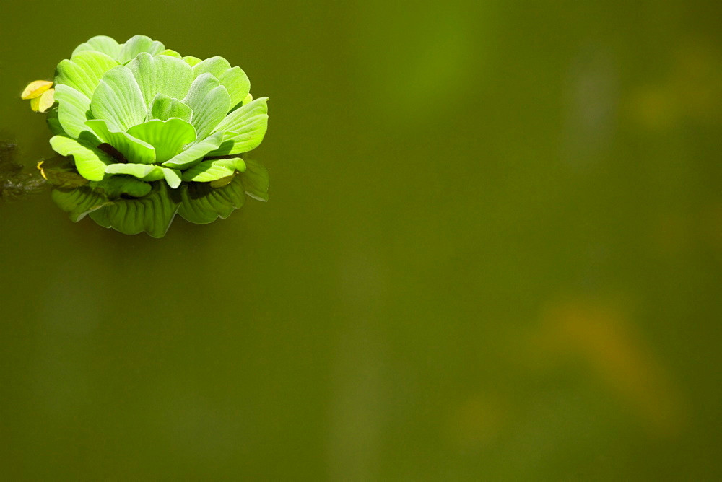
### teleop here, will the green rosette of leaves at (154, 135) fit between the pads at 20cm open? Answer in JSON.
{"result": true}

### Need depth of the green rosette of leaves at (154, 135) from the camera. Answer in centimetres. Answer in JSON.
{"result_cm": 41.6}

